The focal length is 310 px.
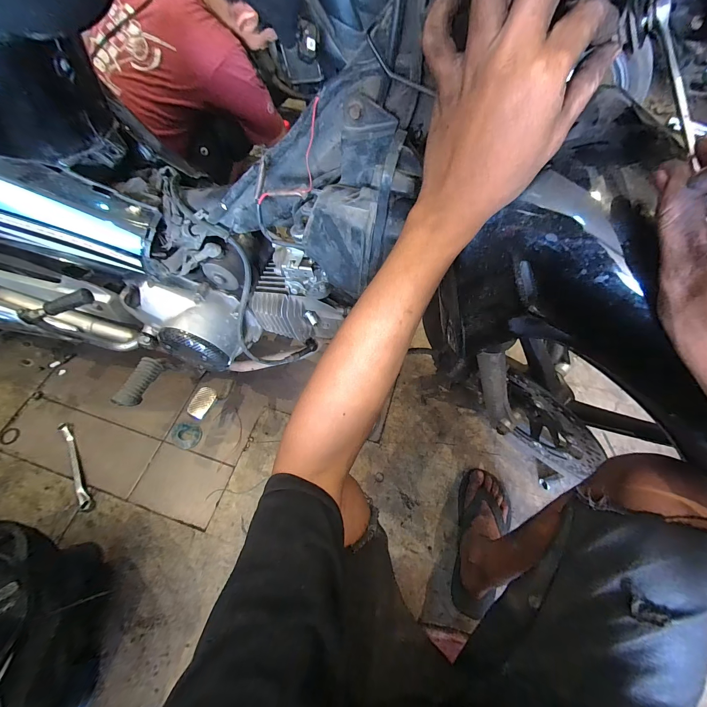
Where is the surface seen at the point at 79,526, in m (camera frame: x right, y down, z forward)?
(-0.658, 0.414, 0.743)

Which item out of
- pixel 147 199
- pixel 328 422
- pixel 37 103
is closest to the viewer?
pixel 328 422

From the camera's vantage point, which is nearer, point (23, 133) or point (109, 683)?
point (23, 133)

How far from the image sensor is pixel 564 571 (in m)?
0.36

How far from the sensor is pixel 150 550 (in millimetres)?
700

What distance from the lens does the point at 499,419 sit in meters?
0.54

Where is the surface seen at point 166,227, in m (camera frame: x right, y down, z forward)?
(-0.268, -0.181, 0.444)

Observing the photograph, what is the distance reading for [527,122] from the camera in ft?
0.55

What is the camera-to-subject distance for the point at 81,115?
1.201ft

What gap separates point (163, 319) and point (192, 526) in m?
0.50

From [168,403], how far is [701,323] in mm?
976

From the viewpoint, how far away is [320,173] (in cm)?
32.7

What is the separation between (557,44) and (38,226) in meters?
0.56

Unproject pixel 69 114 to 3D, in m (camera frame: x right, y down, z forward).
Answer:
(-0.328, -0.276, 0.357)

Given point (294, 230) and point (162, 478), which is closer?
point (294, 230)

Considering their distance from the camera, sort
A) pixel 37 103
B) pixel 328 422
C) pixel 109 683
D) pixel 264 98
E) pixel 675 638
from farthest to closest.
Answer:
pixel 264 98, pixel 109 683, pixel 37 103, pixel 675 638, pixel 328 422

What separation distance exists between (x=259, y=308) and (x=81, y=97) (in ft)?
1.06

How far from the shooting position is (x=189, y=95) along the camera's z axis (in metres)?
0.77

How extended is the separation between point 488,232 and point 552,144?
2.56 inches

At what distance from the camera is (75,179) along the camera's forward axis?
1.269 feet

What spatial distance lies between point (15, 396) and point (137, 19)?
954 millimetres

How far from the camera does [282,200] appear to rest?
0.38 metres
